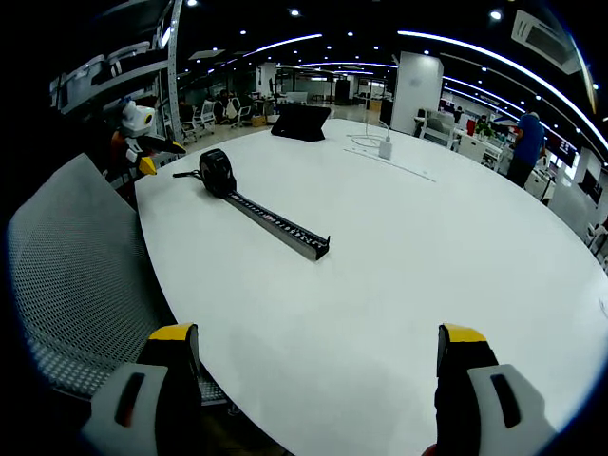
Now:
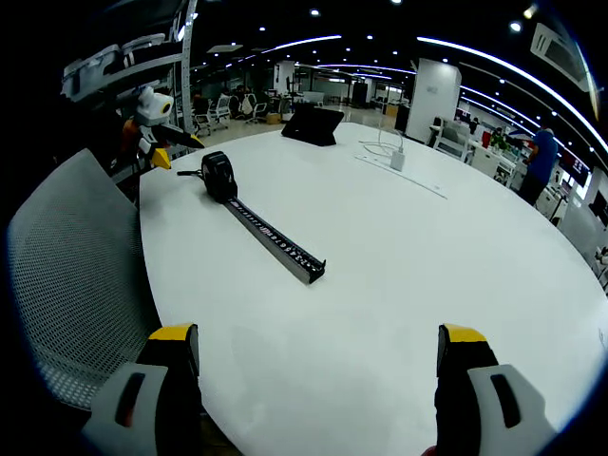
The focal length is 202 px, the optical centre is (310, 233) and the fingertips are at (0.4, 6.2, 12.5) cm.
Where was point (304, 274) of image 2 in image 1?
[310, 252]
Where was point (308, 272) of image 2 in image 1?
[314, 249]
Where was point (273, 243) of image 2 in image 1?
[277, 228]
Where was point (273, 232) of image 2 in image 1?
[276, 218]
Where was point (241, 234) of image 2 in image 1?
[244, 223]
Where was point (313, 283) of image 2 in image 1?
[320, 259]
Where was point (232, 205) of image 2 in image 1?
[233, 199]
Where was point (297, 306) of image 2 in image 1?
[304, 288]
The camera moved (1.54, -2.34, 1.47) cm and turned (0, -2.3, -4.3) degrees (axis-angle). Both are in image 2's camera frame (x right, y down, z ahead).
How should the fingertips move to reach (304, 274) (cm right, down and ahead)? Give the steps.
In image 1: (310, 252)
Lens distortion: small
Corrected for the turn = (310, 252) rotated by (0, 2.3, 4.3) degrees = (317, 252)
Shift in y = 252 - 274 = -22 px
Pixels from centre = 252 - 233 = 19 px
Depth = (focal length * move down - pixels from centre * move ahead) / shift = (202 * (-2.34) - 19 * 1.47) / (-22) = (-472.68 - 27.93) / (-22) = -500.61 / (-22) = 22.8 cm
Right of the camera = (x - centre x) * depth / focal length = (304 - 310) * 22.8 / 202 = -0.7 cm
Down from the camera = (y - centre y) * depth / focal length = (274 - 233) * 22.8 / 202 = 4.6 cm
From the fingertips = (right, down, depth) - fingertips = (-0.7, 4.6, 22.8) - (0.4, 6.2, 12.5) = (-1.1, -1.6, 10.3) cm
Between the fingers? no
